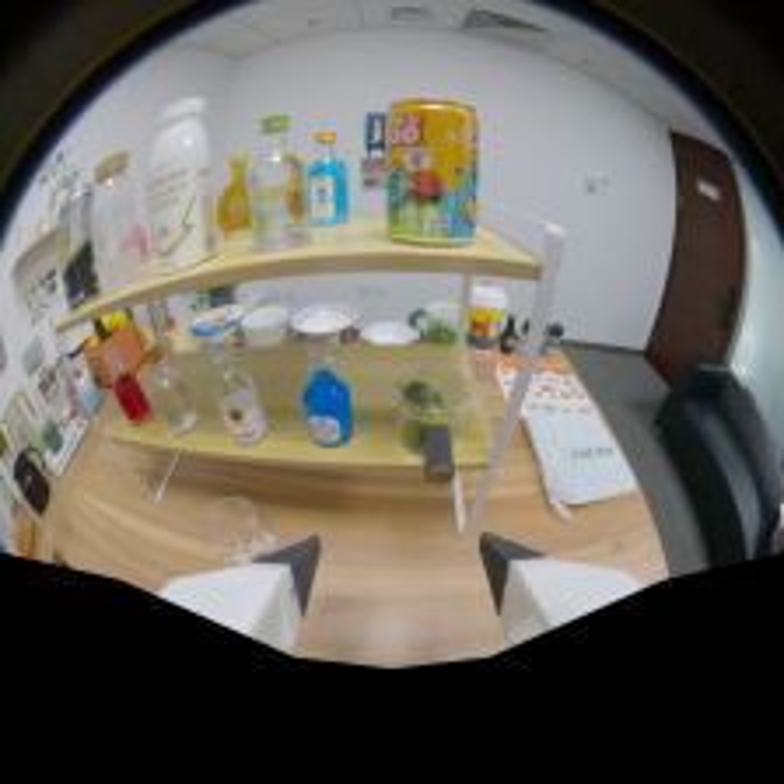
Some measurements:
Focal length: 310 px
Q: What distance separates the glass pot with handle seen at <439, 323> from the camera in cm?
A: around 63.5cm
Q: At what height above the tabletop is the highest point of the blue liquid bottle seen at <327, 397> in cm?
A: around 25.2cm
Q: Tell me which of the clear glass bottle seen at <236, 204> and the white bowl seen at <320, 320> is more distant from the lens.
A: the white bowl
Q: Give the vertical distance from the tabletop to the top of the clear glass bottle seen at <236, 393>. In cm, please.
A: around 25.2cm
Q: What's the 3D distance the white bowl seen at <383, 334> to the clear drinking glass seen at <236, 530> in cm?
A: around 53.9cm
